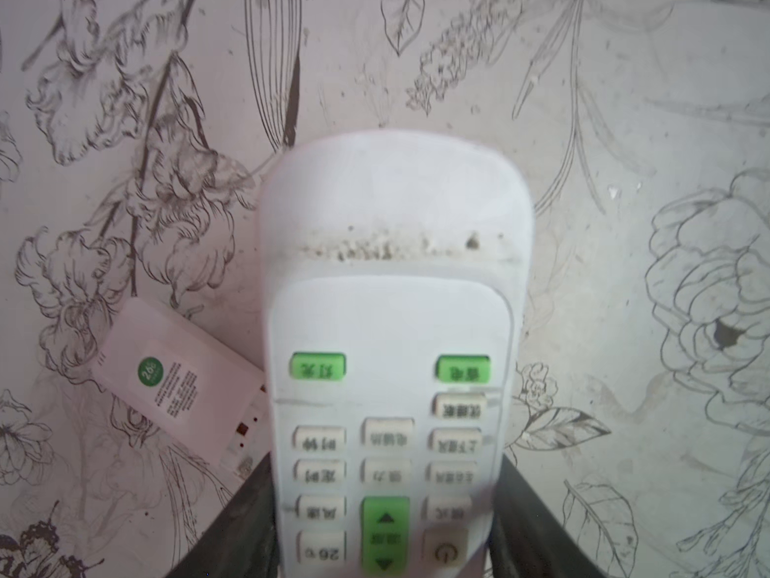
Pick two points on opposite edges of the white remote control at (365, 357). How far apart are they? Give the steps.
Real size ≈ 5.3 cm
Edges: (264, 357), (516, 357)
Size in the image = 516 − 264 = 252 px
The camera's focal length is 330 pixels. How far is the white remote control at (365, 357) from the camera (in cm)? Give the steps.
Depth = focal length × real size ÷ size in the image = 330 × 5.3 ÷ 252 = 6.9 cm
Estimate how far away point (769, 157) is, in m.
0.18
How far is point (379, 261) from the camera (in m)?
0.06
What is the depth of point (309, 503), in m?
0.08
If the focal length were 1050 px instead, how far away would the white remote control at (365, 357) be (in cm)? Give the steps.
Depth = focal length × real size ÷ size in the image = 1050 × 5.3 ÷ 252 = 22.1 cm
